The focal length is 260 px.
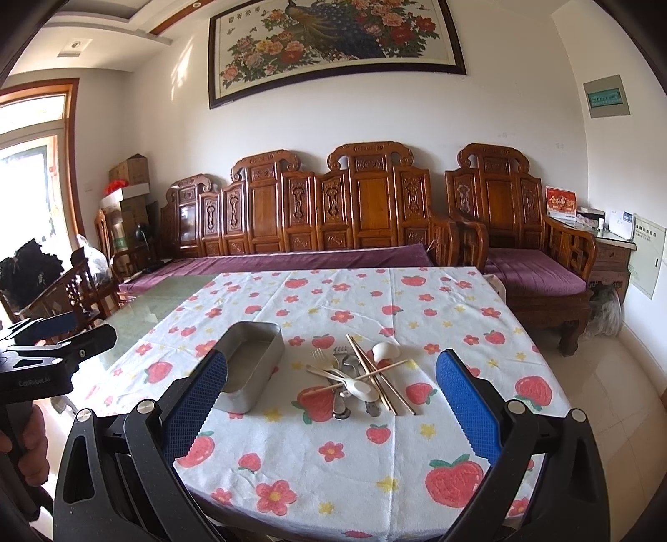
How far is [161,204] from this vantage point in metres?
1.86

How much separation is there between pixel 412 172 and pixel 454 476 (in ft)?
4.90

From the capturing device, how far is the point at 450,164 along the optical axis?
136.1cm

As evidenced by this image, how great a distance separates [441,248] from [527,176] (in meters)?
0.92

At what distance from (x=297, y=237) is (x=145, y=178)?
163.7 cm

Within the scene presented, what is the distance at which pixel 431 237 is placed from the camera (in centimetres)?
137.6

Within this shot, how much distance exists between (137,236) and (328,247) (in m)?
1.55

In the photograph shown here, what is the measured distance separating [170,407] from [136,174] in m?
2.51

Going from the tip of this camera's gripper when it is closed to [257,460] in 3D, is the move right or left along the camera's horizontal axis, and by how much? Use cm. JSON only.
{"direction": "left", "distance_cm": 10.7}

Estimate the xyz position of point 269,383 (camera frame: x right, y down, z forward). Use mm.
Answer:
(-115, 190, 440)

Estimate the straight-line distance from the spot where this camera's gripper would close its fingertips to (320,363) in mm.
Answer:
378

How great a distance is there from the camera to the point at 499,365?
1.306ft

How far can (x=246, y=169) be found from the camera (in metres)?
1.59

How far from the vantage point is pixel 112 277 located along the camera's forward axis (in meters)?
1.41

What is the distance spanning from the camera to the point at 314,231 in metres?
1.58

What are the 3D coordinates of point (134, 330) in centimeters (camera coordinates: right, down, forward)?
(-64.1, 16.0, 64.1)

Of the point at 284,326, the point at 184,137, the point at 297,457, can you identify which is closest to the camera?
the point at 297,457

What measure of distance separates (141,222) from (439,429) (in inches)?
93.81

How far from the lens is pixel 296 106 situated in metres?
1.40

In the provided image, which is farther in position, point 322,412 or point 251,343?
point 251,343

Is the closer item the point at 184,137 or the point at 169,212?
the point at 184,137

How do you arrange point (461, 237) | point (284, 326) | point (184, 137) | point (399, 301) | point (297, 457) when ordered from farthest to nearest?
1. point (184, 137)
2. point (461, 237)
3. point (399, 301)
4. point (284, 326)
5. point (297, 457)

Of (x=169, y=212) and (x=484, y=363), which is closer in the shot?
(x=484, y=363)

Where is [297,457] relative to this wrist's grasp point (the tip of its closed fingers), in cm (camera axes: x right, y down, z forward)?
(-4.9, 21.0, 16.5)

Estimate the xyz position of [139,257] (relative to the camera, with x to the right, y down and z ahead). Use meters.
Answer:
(-1.521, -0.193, 1.611)

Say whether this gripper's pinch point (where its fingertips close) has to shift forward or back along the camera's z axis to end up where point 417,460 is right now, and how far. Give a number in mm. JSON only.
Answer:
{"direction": "forward", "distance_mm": 141}

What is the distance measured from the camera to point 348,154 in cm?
143.3
